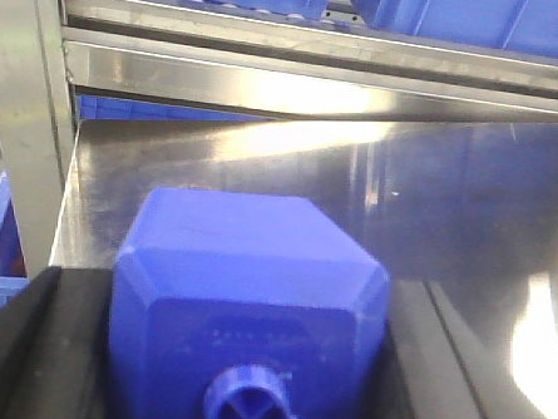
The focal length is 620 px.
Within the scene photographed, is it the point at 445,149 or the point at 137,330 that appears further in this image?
the point at 445,149

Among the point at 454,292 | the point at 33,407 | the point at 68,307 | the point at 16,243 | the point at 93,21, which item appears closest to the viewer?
the point at 33,407

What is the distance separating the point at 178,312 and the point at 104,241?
0.350m

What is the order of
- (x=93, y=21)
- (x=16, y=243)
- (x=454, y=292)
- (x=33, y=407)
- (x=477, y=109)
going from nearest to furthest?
(x=33, y=407), (x=454, y=292), (x=93, y=21), (x=477, y=109), (x=16, y=243)

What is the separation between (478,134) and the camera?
1.912ft

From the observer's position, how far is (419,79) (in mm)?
628

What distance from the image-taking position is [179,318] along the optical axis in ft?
0.266

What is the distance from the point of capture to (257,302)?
82 millimetres

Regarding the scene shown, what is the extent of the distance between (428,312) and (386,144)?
461 mm

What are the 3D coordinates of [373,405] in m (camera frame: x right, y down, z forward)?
(0.013, 0.028, 0.092)

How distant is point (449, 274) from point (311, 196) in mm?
115

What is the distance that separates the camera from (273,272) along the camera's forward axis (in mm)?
88

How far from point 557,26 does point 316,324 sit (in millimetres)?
658

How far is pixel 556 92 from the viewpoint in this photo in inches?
25.87

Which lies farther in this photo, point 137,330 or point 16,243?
point 16,243

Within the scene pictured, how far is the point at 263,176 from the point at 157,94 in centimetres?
12.4

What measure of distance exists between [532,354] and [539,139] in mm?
272

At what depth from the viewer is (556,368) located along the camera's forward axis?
1.238 ft

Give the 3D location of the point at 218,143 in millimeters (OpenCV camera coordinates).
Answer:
(-51, -56, 520)

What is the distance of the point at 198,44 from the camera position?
0.554m

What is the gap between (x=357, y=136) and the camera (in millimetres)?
556

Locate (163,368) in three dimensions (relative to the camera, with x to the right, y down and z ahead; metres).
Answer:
(-0.016, 0.021, 0.083)

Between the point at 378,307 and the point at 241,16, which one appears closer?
the point at 378,307
